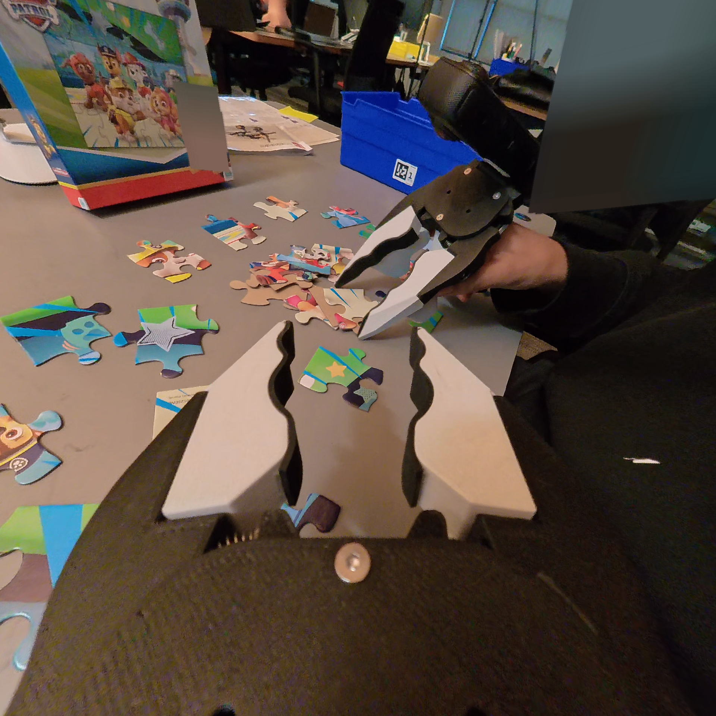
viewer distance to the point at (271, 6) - 199.3 centimeters
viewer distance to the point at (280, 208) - 40.6 centimeters
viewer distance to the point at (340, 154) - 55.7 centimeters
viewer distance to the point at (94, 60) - 26.5 centimeters
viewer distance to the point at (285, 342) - 12.2 centimeters
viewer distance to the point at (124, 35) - 27.4 centimeters
